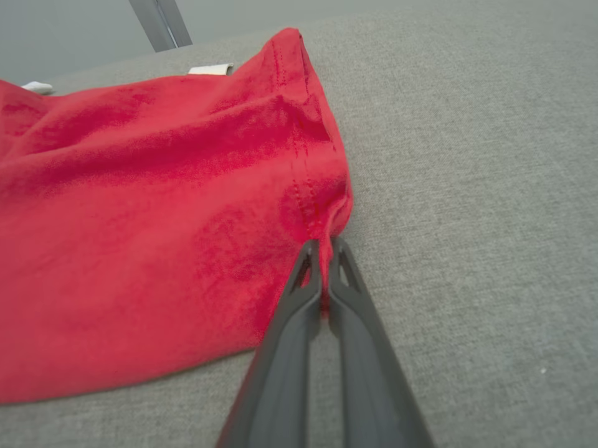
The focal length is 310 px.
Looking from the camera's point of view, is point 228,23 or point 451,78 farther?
point 228,23

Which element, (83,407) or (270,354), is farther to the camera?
(83,407)

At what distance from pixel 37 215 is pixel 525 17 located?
0.36 m

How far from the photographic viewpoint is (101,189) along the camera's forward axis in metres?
0.15

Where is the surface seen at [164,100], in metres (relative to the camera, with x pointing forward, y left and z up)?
(0.193, 0.083, 0.077)

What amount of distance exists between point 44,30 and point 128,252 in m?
0.66

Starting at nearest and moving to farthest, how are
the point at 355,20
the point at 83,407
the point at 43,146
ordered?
the point at 83,407, the point at 43,146, the point at 355,20

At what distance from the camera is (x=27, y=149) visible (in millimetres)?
161

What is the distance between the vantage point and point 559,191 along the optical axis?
0.12 meters

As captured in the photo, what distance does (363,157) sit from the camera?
0.15m

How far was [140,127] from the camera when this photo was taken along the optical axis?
0.565 feet

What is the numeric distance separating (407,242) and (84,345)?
121mm

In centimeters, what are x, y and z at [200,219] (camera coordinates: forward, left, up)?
(12.0, 3.8, 0.1)

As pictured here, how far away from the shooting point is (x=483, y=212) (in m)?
0.12

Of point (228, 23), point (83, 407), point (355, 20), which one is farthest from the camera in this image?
point (228, 23)

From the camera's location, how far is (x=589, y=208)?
11.7cm

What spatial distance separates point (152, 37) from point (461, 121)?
609 millimetres

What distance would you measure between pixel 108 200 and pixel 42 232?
3.0 cm

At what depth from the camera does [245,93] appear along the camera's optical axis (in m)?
0.18

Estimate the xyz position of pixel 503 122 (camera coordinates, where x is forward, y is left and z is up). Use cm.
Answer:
(15.2, -10.5, 5.2)

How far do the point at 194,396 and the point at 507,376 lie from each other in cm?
9.8

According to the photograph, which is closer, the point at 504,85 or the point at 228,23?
the point at 504,85

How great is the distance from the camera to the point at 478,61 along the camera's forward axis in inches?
7.51
